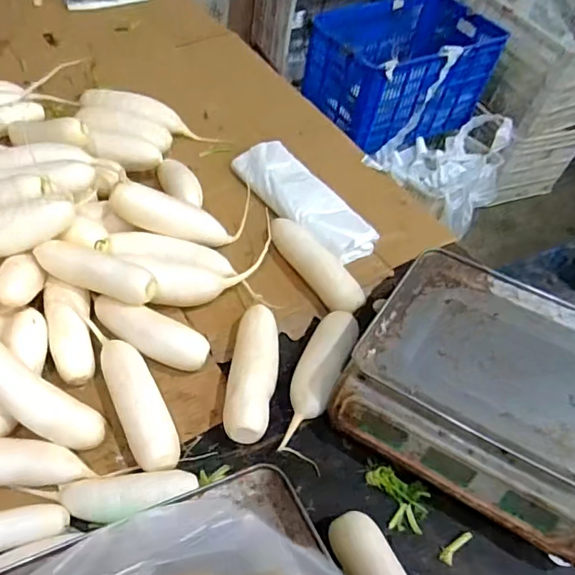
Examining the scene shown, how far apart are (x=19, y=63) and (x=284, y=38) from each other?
112.1 cm

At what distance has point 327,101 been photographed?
1860mm

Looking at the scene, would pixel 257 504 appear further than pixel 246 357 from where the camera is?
No

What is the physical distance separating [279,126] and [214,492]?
761 millimetres

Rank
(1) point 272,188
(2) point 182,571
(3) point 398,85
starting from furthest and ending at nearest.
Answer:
1. (3) point 398,85
2. (1) point 272,188
3. (2) point 182,571

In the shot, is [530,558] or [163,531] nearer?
[163,531]

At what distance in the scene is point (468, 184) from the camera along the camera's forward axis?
6.222 ft

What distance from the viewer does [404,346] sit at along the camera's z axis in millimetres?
621

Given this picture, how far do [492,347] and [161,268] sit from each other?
1.503 feet

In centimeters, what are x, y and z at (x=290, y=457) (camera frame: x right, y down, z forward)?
(0.3, 21.4, 60.8)

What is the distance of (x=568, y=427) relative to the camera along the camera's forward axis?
1.855 ft

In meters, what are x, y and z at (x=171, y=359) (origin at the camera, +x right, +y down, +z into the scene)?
(-0.152, 0.096, 0.638)

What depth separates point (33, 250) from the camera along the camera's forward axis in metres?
0.65

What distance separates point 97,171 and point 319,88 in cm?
122.5

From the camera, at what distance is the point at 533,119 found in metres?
1.93

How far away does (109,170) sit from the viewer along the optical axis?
2.603 ft

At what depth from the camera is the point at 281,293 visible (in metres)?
0.79

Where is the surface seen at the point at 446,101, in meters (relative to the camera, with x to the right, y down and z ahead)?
(0.504, -0.585, 1.905)

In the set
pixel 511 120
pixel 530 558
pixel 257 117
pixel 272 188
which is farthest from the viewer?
pixel 511 120

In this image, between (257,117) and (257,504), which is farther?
(257,117)

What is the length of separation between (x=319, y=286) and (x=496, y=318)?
235 mm

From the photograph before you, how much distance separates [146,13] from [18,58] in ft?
1.08

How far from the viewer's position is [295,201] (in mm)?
871
